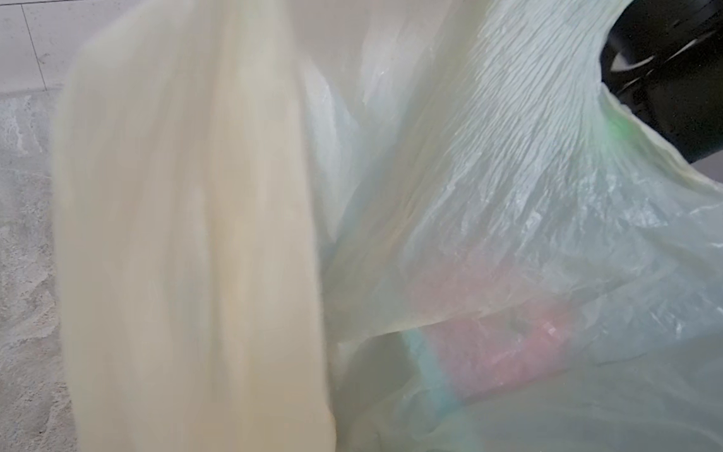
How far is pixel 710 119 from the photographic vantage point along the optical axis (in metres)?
0.287

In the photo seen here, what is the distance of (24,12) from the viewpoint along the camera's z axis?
1.363ft

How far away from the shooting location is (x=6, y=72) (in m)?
0.425

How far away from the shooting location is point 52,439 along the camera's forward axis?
217mm

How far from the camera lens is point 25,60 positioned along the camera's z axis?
433mm

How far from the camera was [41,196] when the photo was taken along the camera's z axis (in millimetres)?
326

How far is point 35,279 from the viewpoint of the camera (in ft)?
0.909
